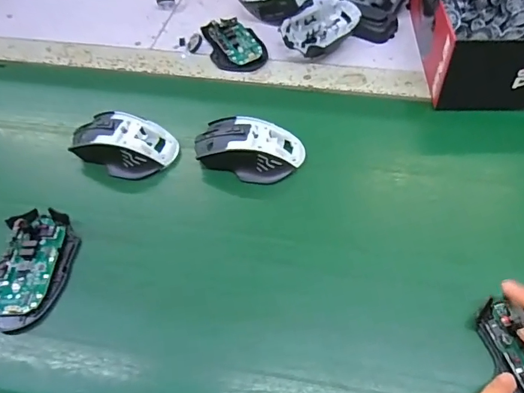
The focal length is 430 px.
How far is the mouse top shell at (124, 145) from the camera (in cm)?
46.5
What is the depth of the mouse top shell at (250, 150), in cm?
45.6
